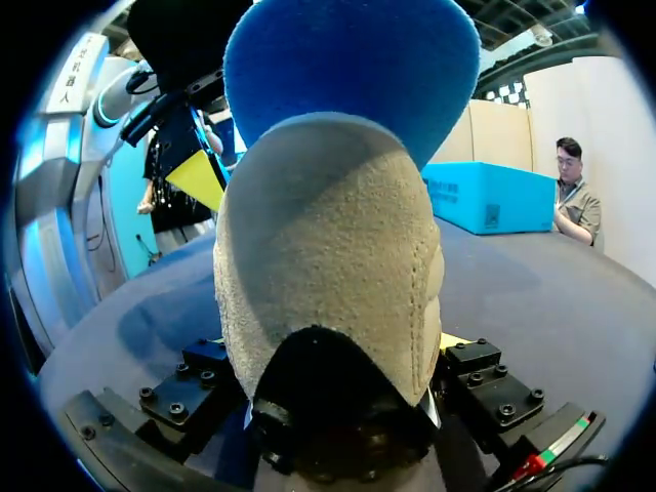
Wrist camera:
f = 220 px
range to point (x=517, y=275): 8.0 in
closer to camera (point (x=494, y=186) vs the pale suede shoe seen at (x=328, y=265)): the pale suede shoe seen at (x=328, y=265)
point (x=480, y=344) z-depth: 2.8 in
